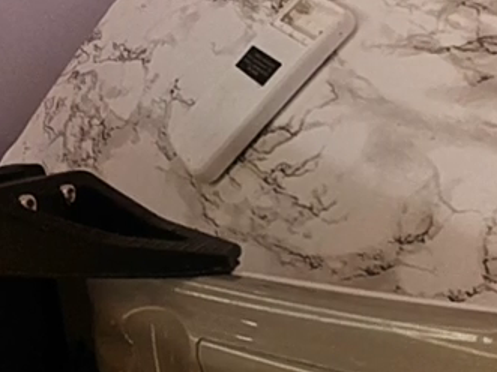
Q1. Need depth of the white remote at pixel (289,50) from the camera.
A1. 11.6 in

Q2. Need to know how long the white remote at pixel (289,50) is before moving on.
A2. 5.1 in

